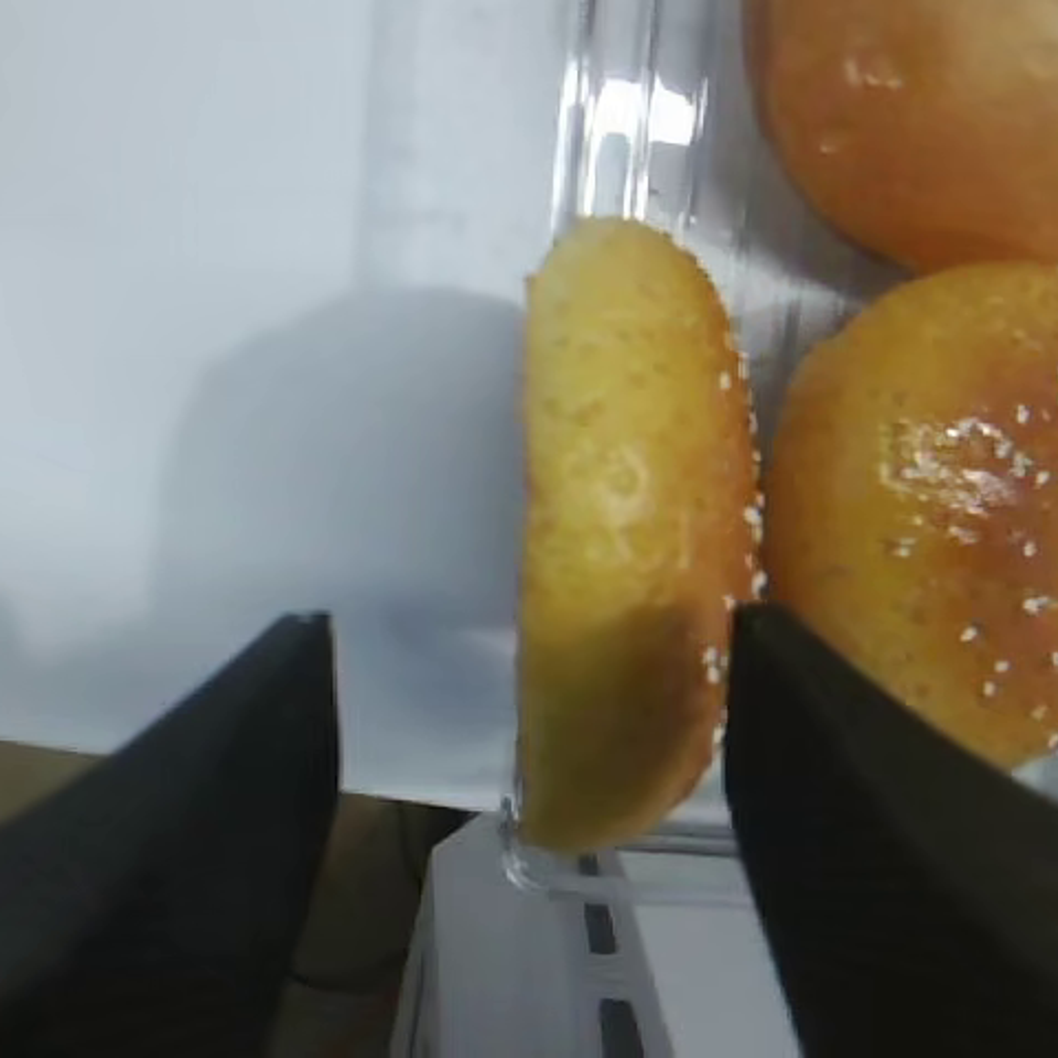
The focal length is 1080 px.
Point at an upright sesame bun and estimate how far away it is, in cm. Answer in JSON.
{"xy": [633, 532], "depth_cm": 12.6}
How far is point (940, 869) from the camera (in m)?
0.069
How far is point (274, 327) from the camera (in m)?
0.214
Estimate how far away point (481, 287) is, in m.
0.215
